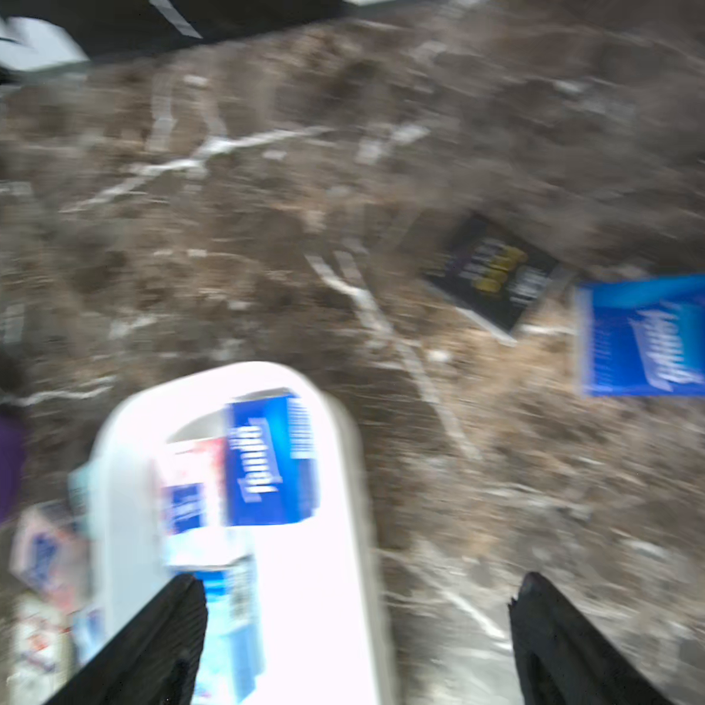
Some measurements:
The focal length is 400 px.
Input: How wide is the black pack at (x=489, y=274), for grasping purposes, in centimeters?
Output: 5.6 centimetres wide.
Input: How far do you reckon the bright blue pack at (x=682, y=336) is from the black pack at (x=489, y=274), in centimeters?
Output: About 9.0 centimetres.
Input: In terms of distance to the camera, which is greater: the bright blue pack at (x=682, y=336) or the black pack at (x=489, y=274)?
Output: The black pack is deeper.
